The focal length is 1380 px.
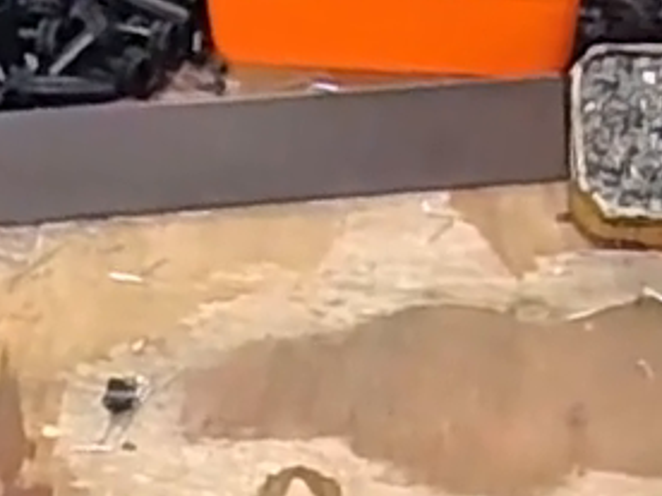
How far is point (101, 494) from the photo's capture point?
0.426 metres

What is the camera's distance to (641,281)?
1.538ft

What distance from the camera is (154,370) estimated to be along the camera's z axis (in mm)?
455

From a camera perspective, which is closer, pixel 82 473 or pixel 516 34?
pixel 82 473

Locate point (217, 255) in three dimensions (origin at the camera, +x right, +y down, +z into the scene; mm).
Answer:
(-39, 3, 486)

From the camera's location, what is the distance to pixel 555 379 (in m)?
0.449

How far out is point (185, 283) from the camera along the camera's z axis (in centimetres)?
47.8

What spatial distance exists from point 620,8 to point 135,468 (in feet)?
0.822

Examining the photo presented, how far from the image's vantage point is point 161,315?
0.470m

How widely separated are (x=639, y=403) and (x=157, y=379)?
157mm

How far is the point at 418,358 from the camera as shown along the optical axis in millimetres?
457

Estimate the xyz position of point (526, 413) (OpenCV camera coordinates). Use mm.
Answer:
(63, 54, 442)

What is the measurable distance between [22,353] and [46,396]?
20mm

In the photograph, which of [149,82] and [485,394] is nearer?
[485,394]

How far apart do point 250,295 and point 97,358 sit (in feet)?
0.180

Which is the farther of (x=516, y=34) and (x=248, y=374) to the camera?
(x=516, y=34)

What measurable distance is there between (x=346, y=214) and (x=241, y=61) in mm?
87

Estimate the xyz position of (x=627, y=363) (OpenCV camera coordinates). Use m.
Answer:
(0.098, 0.038, 0.450)

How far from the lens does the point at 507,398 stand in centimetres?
44.6

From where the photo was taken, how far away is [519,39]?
521mm
